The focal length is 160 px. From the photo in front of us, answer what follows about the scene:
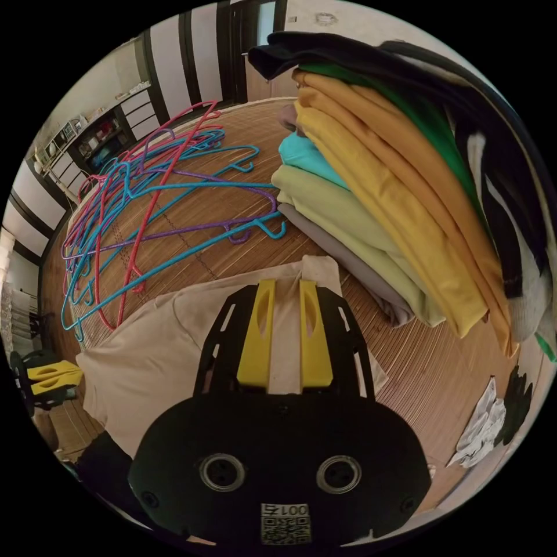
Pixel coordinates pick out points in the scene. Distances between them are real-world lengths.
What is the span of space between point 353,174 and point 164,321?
0.672 feet

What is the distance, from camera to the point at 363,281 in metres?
0.17

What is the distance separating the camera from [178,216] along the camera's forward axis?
7.75 inches

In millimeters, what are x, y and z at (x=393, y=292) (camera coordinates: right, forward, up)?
(121, 148, -10)

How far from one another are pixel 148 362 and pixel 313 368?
172 mm

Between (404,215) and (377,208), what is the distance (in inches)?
0.74

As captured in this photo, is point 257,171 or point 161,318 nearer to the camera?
point 161,318

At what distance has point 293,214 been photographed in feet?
0.59

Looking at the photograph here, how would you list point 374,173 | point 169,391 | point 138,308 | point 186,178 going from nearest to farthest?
point 374,173, point 169,391, point 138,308, point 186,178

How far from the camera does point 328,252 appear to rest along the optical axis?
17.8cm

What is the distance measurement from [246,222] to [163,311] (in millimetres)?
143

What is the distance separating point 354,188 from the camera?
9.3 cm

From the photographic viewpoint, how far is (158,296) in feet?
0.49

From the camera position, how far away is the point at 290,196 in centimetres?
17.1

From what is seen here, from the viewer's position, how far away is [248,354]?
6.8 cm

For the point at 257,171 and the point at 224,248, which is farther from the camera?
the point at 257,171

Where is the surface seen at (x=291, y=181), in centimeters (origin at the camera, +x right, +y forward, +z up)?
(1.2, 14.1, 9.9)

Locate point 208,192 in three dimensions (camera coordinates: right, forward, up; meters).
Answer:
(-0.108, 0.210, 0.136)

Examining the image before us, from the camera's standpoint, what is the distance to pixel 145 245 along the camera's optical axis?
0.18m

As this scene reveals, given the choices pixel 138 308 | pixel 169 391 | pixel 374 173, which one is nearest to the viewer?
pixel 374 173

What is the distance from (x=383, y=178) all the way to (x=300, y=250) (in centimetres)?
12.5

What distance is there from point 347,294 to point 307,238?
0.08m

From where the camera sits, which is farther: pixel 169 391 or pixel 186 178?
pixel 186 178
